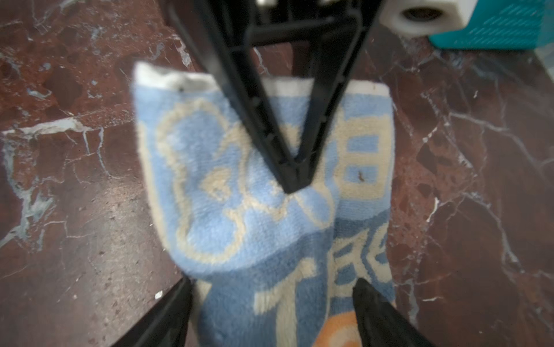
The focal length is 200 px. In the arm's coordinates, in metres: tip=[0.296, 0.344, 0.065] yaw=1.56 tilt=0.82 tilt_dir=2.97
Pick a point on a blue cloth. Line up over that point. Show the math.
Blue cloth: pixel (275, 252)
Where the gripper would land: (267, 286)
Offset right in the image ~ 0.000 m
Offset up in the image ~ 0.014 m
Image right, in the arm's axes = (cos(yaw), sin(yaw)) = (cos(1.56), sin(1.56)) = (0.011, 1.000)
Image up, in the arm's axes = (-sin(yaw), cos(yaw)) = (-1.000, 0.011)
Move = offset right * image right + offset up * image up = 0.000 * (0.011, 1.000) + 0.014 * (-1.000, 0.011) = (-0.014, 0.000) m
Goal = tip + move = (0.296, 0.344) + (-0.014, 0.000) = (0.282, 0.344) m
Distance to move = sqrt((-0.014)**2 + 0.000**2) = 0.014 m
Lined up to begin with (within 0.02 m)? 0.014 < 0.02, so yes
